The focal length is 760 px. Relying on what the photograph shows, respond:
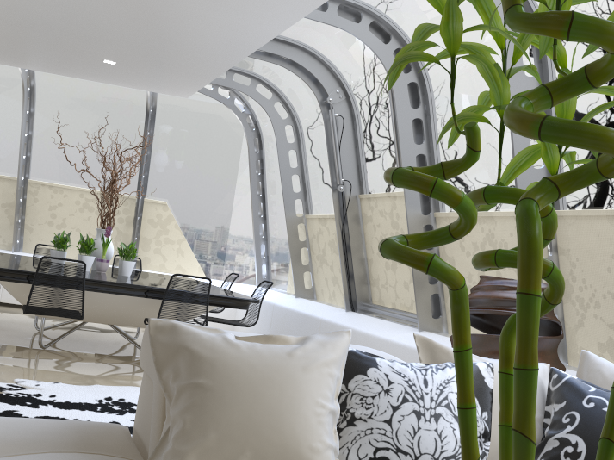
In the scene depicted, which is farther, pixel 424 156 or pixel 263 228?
pixel 263 228

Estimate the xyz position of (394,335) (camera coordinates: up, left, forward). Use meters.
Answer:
(-0.89, -0.74, 6.41)

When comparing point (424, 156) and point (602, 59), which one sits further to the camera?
point (424, 156)

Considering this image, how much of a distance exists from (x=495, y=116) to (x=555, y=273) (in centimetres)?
495

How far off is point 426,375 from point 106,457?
1.00 m

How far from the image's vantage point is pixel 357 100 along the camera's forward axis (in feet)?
25.0

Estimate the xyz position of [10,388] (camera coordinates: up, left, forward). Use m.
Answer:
(-1.08, 2.01, 5.24)

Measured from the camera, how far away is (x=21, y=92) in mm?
10317

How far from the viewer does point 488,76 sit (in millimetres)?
862

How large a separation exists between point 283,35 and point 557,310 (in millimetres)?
3819

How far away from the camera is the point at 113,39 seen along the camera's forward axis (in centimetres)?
711

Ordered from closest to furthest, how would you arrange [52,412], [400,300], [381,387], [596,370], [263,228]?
[381,387]
[596,370]
[52,412]
[400,300]
[263,228]

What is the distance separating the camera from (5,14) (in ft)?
22.5

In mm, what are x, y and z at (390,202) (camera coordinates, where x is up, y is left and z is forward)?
(260, -781, 7121)

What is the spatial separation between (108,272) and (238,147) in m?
3.37

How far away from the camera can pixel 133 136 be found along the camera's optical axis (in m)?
10.6

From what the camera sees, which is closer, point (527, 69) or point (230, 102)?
point (527, 69)

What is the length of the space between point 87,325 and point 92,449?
7475mm

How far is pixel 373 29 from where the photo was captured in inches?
248

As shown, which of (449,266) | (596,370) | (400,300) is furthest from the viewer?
(400,300)

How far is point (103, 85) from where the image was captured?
10.2 metres

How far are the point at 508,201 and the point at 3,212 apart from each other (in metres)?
10.7

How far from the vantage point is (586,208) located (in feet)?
15.6
